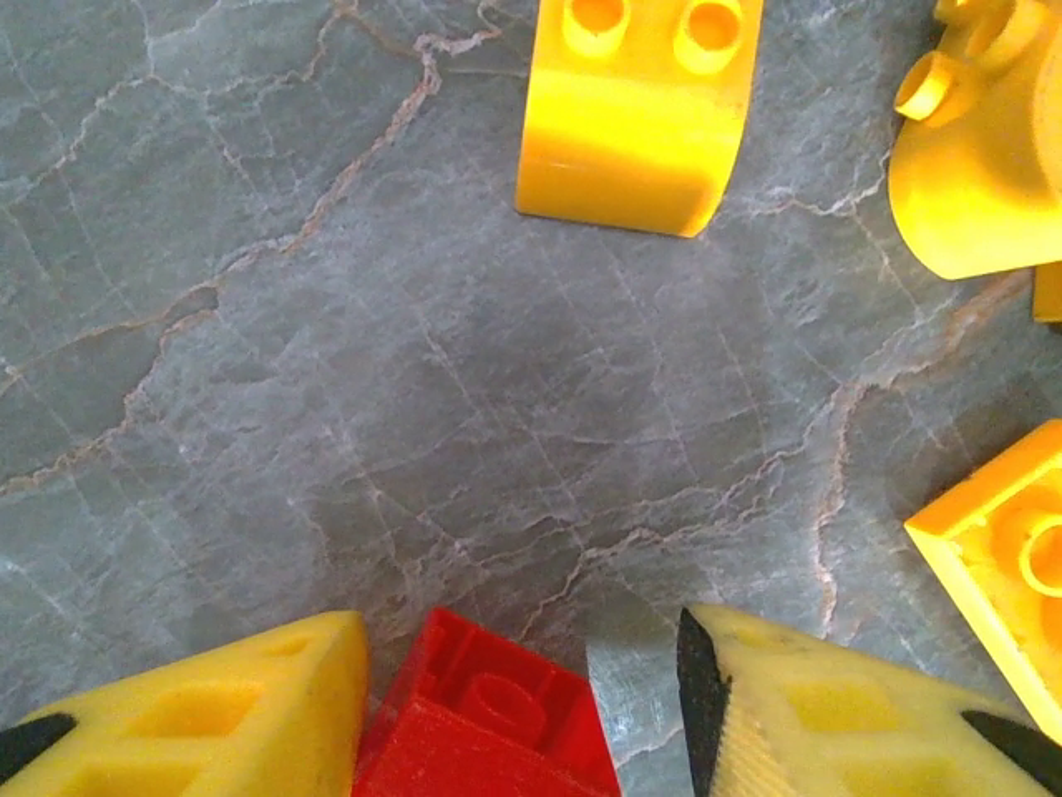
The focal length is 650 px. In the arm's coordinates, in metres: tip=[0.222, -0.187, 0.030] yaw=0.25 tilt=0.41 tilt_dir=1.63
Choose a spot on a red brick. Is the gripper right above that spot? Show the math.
Red brick: at (482, 714)
Where the gripper would land: (522, 590)
Gap right in the image ≈ -0.008 m
Gap up in the image ≈ -0.005 m
Image right, in the arm's axes = (cos(yaw), sin(yaw)) = (cos(0.25), sin(0.25)) = (0.969, 0.247)
Image up, in the arm's axes = (-sin(yaw), cos(yaw)) = (-0.247, 0.969)
Move = gap right × image right + gap up × image up = -0.008 × (0.969, 0.247) + (-0.005) × (-0.247, 0.969) = (-0.007, -0.007) m
Goal = tip + move = (0.222, -0.187) + (-0.007, -0.007) = (0.215, -0.194) m
Distance to move = √((-0.007)² + (-0.007)²) = 0.010 m
Lined up (within 0.02 m)? 0.010 < 0.02, so yes
